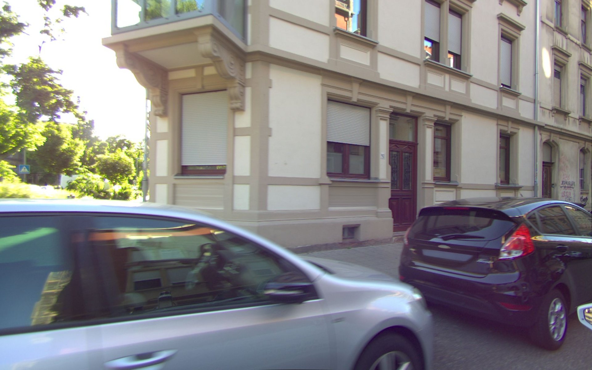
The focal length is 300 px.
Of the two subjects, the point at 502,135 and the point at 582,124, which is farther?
the point at 582,124

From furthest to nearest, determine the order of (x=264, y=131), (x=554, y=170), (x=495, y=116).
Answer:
(x=554, y=170), (x=495, y=116), (x=264, y=131)

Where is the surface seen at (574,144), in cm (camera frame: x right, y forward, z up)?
(1310, 1440, 195)

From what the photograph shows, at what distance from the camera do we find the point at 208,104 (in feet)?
21.9

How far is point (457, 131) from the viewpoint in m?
9.50

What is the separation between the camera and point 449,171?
31.4ft

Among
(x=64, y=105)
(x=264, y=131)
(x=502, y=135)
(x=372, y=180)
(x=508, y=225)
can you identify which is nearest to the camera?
(x=508, y=225)

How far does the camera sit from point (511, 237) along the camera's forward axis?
3.04 meters

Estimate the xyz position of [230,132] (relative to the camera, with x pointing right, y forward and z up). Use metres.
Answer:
(-1.38, 6.18, 1.07)

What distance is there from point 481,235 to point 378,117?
5.08 m

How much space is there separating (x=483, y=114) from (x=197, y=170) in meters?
9.49

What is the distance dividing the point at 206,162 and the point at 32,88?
497 inches

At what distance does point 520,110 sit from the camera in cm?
1165

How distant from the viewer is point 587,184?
15346 mm

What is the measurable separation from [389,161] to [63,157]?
29159mm

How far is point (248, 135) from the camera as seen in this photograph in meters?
6.14

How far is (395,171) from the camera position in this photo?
8.40 meters

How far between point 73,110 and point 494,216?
18.3m

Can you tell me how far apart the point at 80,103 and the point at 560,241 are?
67.9 ft

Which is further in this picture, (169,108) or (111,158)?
(111,158)

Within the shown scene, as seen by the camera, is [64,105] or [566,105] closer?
[566,105]

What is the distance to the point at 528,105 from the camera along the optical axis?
1179cm

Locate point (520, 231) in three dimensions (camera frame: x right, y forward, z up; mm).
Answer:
(2236, 3056, -429)
